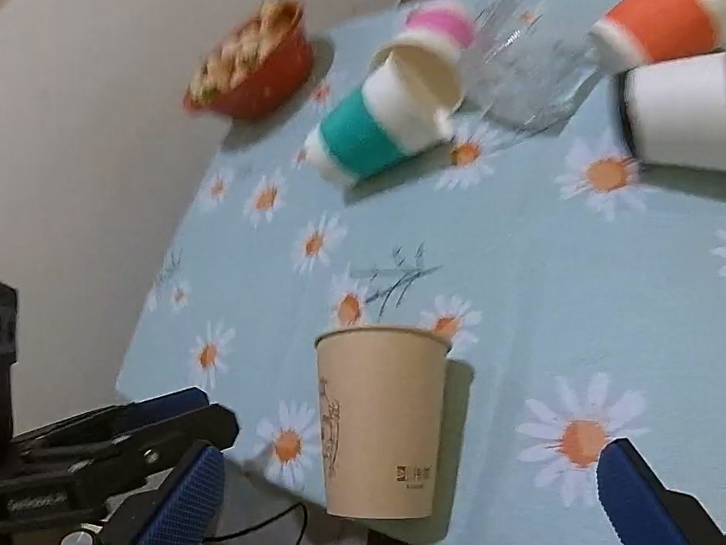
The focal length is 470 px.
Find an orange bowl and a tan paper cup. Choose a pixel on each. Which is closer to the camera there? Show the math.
Orange bowl: at (274, 81), depth ≈ 45.6 cm
Tan paper cup: at (381, 377), depth ≈ 20.5 cm
Compare the depths: 20.5 < 45.6
Closer to the camera: tan paper cup
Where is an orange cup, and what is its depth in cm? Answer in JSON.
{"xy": [680, 11], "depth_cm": 20.7}
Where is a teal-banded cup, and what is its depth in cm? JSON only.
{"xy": [394, 116], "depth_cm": 29.2}
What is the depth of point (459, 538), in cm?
21.9
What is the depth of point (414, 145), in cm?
31.3
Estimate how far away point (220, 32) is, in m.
0.767
